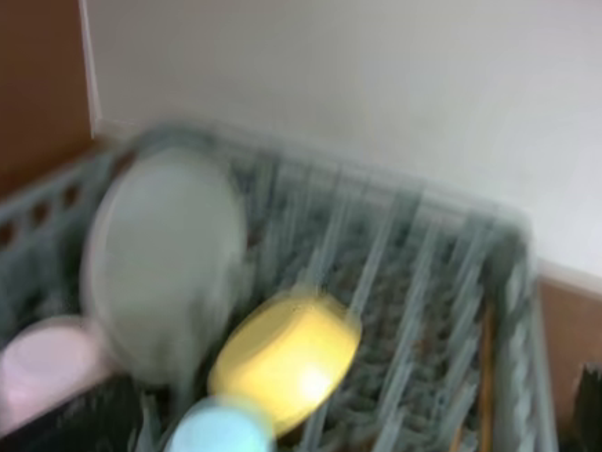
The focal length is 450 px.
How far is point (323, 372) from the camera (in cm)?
29.2
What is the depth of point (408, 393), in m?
0.419
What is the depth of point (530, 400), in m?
0.355
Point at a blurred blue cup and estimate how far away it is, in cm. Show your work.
Position in the image: (216, 443)
Opposite edges: (170, 440), (271, 440)
Apparent span = 271 - 170 = 101 px
True span ≈ 5.6 cm
Distance from the camera = focal length * true span / apparent span = 450 * 5.6 / 101 = 25.0 cm
